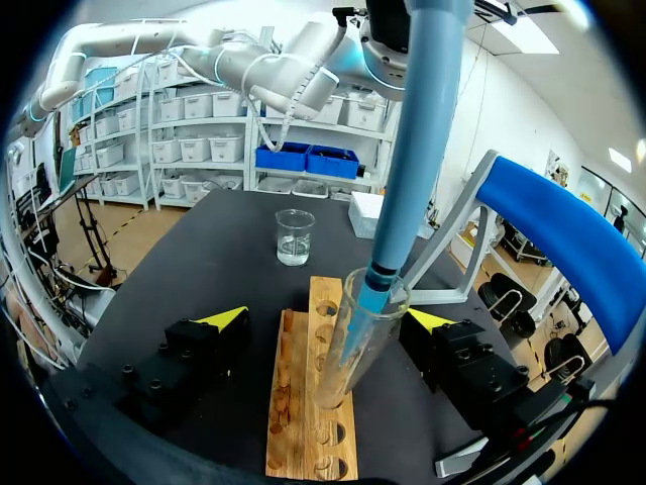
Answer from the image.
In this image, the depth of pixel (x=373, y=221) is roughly 0.469 m.
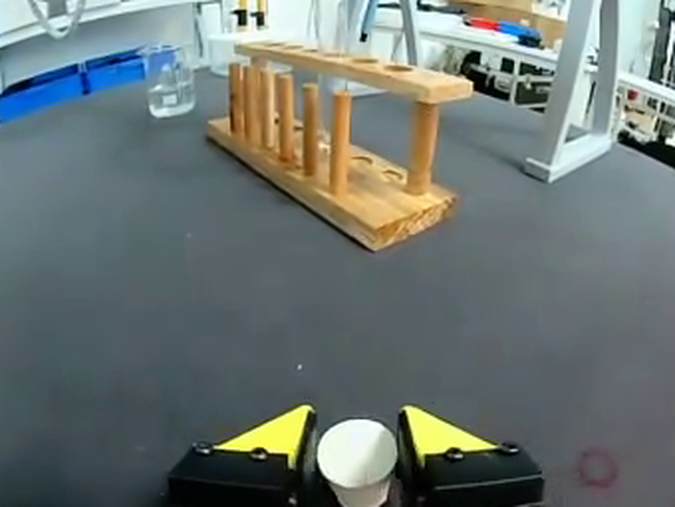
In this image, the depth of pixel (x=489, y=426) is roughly 0.130 m.
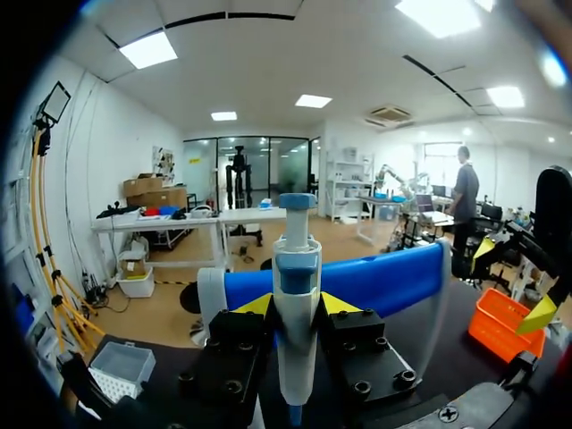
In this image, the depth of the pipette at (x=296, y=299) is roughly 0.085 m.
